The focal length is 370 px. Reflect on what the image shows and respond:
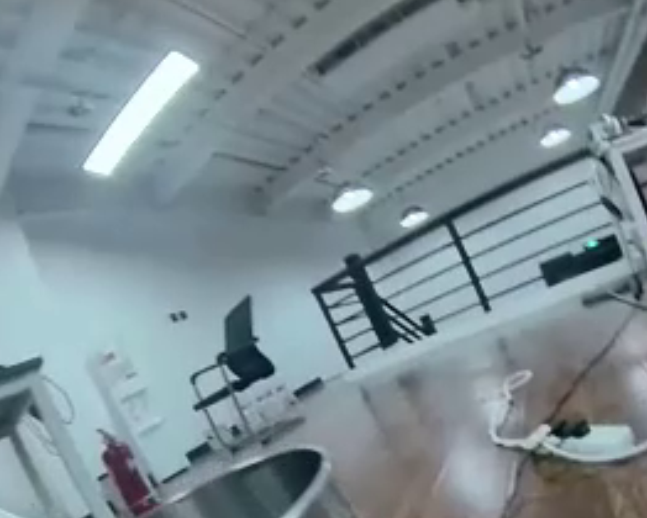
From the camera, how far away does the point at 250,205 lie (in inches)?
222.73

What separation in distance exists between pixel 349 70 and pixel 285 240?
9.455 ft

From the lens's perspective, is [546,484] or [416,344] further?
[416,344]

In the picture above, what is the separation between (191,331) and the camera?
3832 millimetres

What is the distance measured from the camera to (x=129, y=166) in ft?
13.127

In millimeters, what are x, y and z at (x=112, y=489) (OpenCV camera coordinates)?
(-1542, 1446, 2125)

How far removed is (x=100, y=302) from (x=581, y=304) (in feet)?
12.290

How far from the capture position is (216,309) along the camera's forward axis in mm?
4233

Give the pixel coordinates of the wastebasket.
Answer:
(191, 516)

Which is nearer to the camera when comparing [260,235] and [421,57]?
[421,57]

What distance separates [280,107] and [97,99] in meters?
2.113

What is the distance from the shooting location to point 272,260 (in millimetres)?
5464

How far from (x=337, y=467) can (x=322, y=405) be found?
1.734 m

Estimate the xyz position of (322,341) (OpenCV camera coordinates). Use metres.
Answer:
(-0.037, 1.193, 5.424)

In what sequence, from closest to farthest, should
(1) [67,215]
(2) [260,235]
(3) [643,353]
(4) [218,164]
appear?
1. (3) [643,353]
2. (1) [67,215]
3. (4) [218,164]
4. (2) [260,235]

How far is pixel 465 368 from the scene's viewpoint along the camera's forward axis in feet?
5.305

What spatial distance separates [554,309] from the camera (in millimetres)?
2123

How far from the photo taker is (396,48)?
136.75 inches
